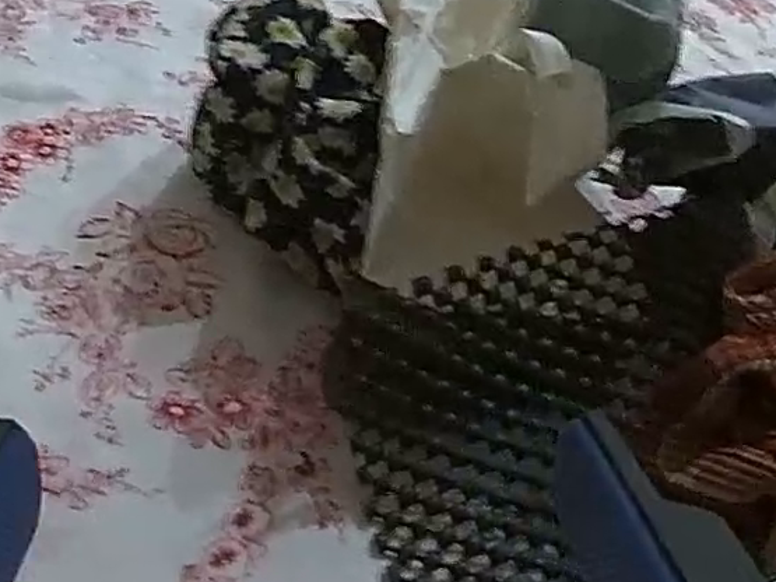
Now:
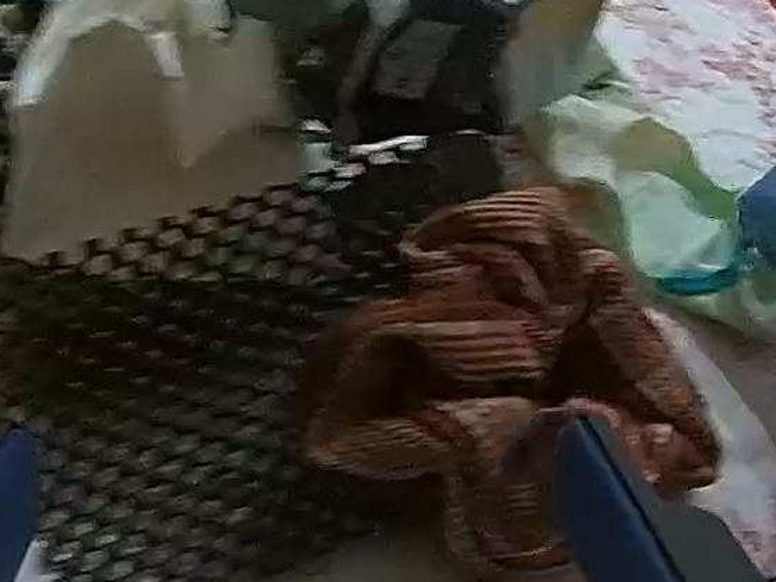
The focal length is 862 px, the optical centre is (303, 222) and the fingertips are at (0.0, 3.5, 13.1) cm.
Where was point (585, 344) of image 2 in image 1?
out of view
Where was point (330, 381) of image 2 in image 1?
[685, 410]
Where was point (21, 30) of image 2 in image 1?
[358, 51]
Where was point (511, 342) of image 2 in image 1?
out of view
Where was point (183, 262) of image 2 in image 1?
[527, 292]
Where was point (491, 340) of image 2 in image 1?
out of view
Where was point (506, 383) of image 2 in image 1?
out of view
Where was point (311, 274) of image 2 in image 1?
[640, 312]
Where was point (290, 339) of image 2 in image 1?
[624, 370]
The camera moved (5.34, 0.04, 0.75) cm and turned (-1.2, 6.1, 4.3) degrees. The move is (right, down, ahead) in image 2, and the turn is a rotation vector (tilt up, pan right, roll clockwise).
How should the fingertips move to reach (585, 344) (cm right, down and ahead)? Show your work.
In image 1: out of view, so can't triangulate
Depth ≈ 17.4 cm
Right of the camera ≈ 5.9 cm
Down from the camera ≈ 2.6 cm
From the fingertips = (right, down, depth) - fingertips = (5.9, 2.6, 17.4) - (0.0, 3.5, 13.1) = (5.9, -0.9, 4.3) cm
Between the fingers? no
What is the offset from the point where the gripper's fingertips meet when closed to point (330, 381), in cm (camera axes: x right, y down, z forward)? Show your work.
In image 1: (685, 410)
Lens distortion: too large to triangulate
Depth ≈ 16.3 cm
Right of the camera = (x - centre x) × depth / focal length = (330 - 303) × 16.3 / 862 = 0.5 cm
Down from the camera = (y - centre y) × depth / focal length = (381 - 222) × 16.3 / 862 = 3.0 cm
From the fingertips = (right, down, depth) - fingertips = (0.5, 3.0, 16.3) - (0.0, 3.5, 13.1) = (0.5, -0.5, 3.2) cm
Between the fingers? no
